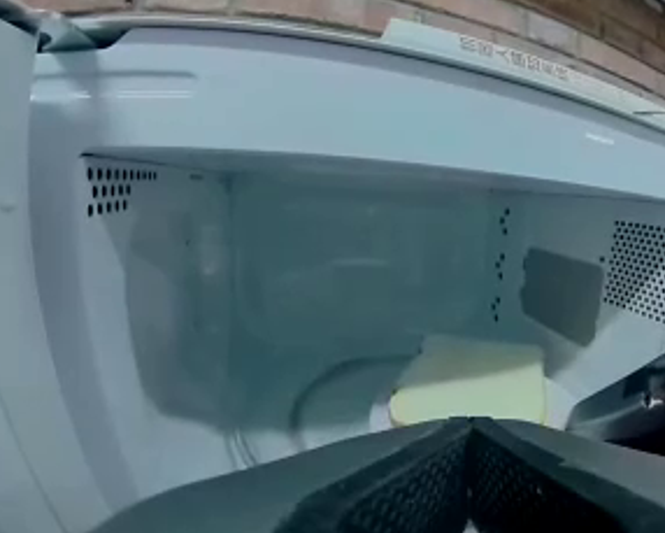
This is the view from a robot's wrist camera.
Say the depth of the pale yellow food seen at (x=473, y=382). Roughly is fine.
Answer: The camera is 22 cm from the pale yellow food seen at (x=473, y=382).
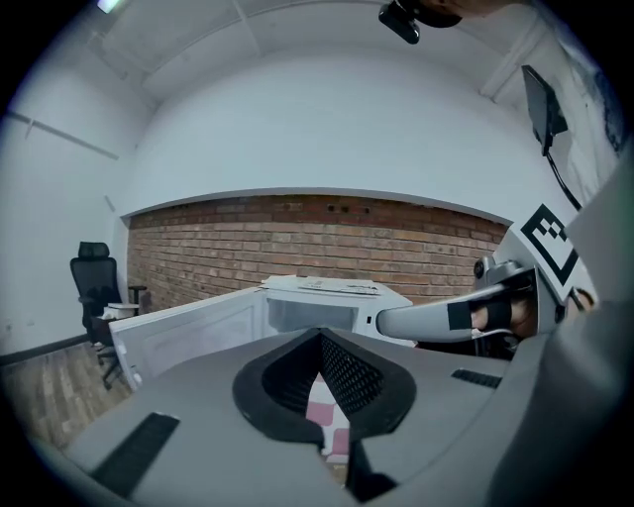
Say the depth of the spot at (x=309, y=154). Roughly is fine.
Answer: The camera is 65 cm from the spot at (x=309, y=154).
